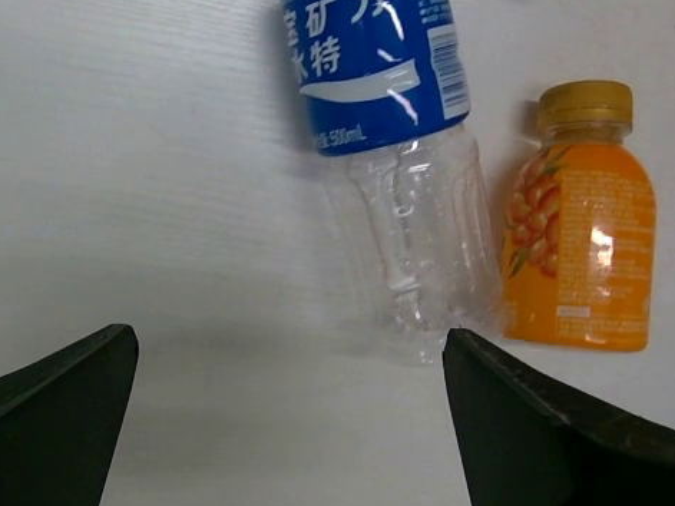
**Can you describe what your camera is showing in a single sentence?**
Two bottles, one clear with a blue label and one orange with a yellow cap, lie on a pale surface beyond two dark gripper fingers.

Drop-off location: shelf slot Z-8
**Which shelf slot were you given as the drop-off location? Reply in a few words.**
Slot Z-8

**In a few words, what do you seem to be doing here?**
Probably reaching to pick up a bottle

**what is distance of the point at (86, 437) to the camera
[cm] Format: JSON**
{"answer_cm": 11.6}

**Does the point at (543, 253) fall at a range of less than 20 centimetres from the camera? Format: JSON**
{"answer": false}

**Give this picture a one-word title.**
Bottles

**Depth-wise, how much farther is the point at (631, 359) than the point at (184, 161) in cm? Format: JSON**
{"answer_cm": 8.3}

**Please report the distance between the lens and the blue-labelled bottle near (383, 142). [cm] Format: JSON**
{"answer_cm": 20.8}

